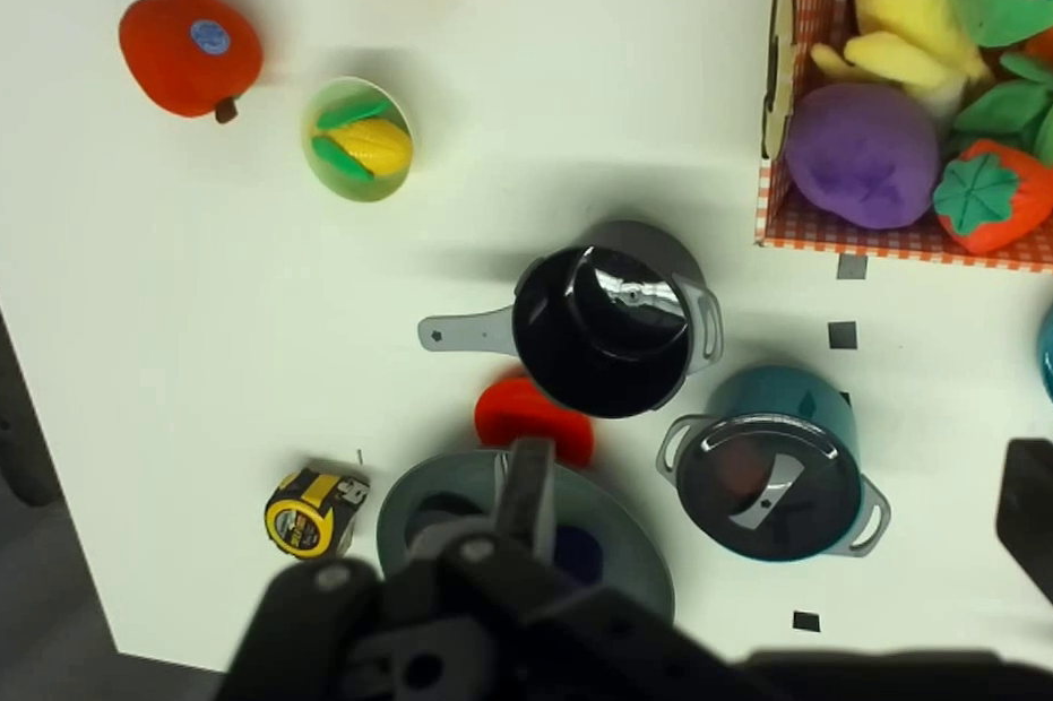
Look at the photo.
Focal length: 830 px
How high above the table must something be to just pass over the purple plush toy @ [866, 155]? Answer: 11 cm
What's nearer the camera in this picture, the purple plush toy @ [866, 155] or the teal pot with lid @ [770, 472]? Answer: the purple plush toy
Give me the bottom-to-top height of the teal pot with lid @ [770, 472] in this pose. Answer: 9 cm
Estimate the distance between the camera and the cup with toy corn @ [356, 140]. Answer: 52 cm
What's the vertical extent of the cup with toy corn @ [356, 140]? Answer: 5 cm
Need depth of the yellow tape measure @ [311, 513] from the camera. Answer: 68 cm
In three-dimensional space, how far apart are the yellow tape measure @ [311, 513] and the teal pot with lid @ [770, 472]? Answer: 39 cm
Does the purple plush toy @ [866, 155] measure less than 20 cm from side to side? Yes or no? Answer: yes
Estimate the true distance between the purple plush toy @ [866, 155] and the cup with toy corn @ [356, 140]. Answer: 31 cm
